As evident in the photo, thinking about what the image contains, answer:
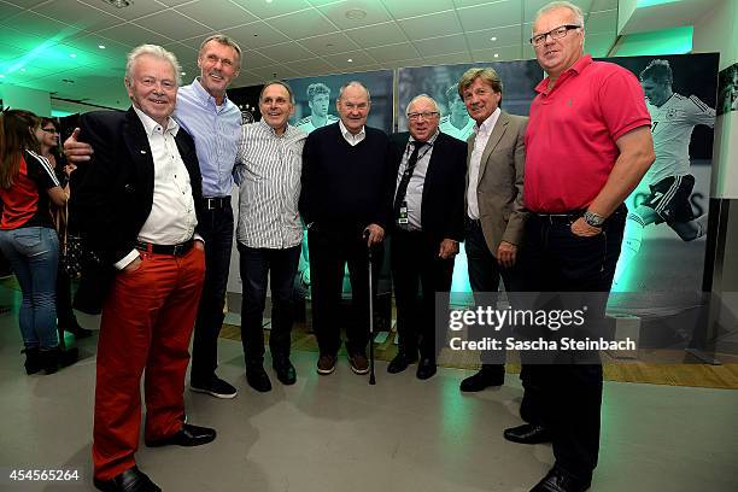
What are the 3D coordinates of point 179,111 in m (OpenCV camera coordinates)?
(-0.96, -0.68, 2.07)

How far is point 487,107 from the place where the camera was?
231 centimetres

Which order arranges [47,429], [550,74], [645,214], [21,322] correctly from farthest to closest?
[645,214] > [21,322] > [47,429] > [550,74]

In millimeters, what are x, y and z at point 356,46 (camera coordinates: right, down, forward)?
(-232, -3654, 7488)

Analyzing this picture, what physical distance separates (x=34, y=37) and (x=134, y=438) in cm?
830

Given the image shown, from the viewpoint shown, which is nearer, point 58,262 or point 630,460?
point 630,460

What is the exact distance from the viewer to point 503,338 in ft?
8.80

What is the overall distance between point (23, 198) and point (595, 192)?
10.4 feet

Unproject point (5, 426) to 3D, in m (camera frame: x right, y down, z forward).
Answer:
(-1.86, 0.92, 2.10)

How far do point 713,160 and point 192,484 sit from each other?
4.03 meters

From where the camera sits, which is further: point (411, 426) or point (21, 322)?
point (21, 322)

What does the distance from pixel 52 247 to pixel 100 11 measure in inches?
195

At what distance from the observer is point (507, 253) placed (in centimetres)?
213

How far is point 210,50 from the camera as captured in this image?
2100 mm

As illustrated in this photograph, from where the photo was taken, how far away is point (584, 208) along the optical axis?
1577mm

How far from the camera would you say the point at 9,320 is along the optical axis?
3.86 metres

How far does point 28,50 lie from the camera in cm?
761

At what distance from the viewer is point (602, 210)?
4.84 feet

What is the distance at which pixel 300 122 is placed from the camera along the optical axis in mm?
3779

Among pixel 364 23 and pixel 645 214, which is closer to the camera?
pixel 645 214

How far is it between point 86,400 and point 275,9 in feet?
18.1

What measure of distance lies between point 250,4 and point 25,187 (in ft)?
14.2

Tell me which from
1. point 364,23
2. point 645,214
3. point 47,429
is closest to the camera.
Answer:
point 47,429
